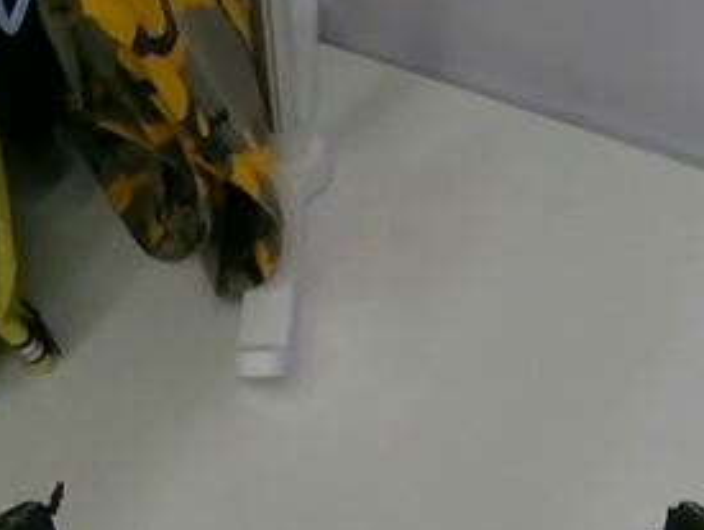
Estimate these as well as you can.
Query: Please determine how far apart the spot at pixel [526, 518] and the spot at pixel [579, 49] are. In centimetres, please.
Result: 35.2 centimetres
Query: I'd like to know which is nearer the camera: the spot at pixel [672, 467] or the spot at pixel [467, 241].
Result: the spot at pixel [672, 467]
Query: which is nearer, the spot at pixel [80, 451] or the spot at pixel [636, 213]
Result: the spot at pixel [80, 451]
